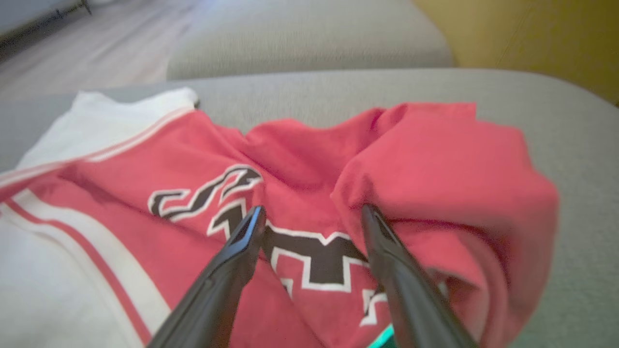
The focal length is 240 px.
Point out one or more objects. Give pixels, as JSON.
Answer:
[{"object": "lettering", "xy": [310, 261]}]

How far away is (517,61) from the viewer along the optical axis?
371 mm

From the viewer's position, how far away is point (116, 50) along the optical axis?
1.38 metres

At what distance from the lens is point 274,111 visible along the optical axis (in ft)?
0.71

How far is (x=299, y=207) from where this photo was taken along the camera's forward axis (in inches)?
4.94

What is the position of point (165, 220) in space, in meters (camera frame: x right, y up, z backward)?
(-0.078, -0.015, -0.127)

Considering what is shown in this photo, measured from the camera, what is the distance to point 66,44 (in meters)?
1.55

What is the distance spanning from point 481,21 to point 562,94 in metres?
0.24

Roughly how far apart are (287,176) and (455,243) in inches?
3.74

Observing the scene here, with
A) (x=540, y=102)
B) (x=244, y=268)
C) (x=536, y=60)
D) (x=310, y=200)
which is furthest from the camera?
(x=536, y=60)

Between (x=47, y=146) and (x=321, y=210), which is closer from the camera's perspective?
(x=321, y=210)

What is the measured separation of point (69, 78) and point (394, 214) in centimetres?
180.7

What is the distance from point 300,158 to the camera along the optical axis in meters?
0.15

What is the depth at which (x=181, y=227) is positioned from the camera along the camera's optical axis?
0.407ft

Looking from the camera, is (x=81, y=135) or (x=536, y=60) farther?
(x=536, y=60)

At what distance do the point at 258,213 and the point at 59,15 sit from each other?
11.253 feet

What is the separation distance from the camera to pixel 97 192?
14.1 cm

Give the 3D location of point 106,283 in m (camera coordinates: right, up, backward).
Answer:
(-0.090, -0.040, -0.102)
